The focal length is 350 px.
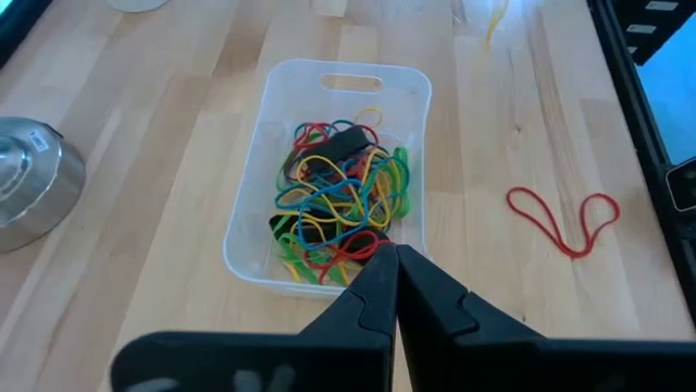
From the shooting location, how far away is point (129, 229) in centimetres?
31.8

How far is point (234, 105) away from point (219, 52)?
87mm

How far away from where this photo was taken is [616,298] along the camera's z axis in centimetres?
30.0

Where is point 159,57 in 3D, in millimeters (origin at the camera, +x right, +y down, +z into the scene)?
(-229, -170, 416)

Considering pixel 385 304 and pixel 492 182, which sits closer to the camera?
pixel 385 304

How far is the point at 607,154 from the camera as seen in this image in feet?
1.207

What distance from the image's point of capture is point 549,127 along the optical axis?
38.2 cm

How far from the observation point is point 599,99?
403 mm

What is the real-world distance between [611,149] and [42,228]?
560 millimetres

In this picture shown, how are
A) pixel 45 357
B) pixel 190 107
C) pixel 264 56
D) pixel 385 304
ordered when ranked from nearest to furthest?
1. pixel 385 304
2. pixel 45 357
3. pixel 190 107
4. pixel 264 56

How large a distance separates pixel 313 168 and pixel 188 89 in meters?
0.196

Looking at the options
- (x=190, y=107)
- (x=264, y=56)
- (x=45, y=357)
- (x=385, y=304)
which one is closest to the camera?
(x=385, y=304)

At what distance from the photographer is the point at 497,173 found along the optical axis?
0.353 m

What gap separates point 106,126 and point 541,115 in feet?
1.545

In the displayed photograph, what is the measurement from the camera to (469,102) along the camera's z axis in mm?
395

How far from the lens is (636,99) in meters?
0.399

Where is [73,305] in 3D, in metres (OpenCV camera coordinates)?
(-0.229, 0.087, 0.287)

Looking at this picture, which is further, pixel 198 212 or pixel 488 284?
pixel 198 212

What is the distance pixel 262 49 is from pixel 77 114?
0.702ft

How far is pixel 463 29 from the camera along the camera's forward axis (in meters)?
0.451

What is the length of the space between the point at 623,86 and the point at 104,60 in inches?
24.14

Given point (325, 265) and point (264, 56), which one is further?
point (264, 56)

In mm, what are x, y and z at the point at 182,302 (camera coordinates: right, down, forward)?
(-140, 85, 290)
